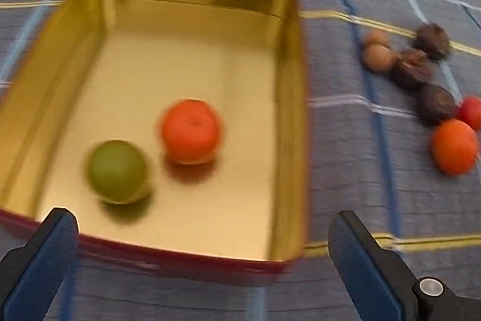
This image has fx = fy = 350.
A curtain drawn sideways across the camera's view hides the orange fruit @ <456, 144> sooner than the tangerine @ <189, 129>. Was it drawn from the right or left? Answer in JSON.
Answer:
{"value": "right"}
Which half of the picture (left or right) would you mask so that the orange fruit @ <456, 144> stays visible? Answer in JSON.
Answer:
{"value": "left"}
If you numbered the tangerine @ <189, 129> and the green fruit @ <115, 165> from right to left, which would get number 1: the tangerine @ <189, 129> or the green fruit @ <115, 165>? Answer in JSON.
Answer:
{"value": "the tangerine"}
